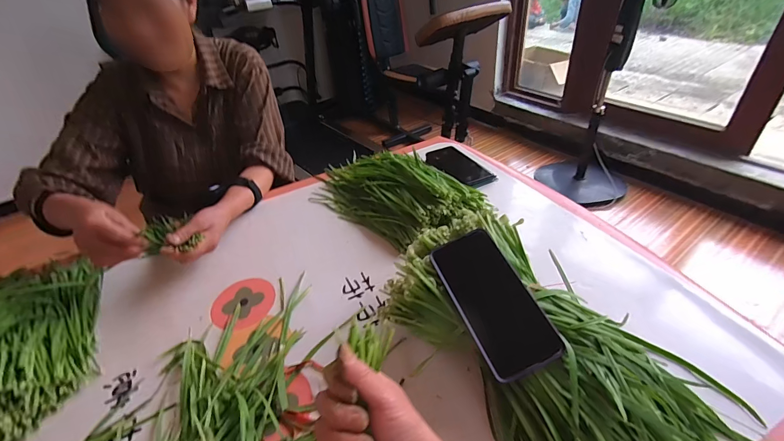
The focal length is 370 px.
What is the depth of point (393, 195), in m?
0.676
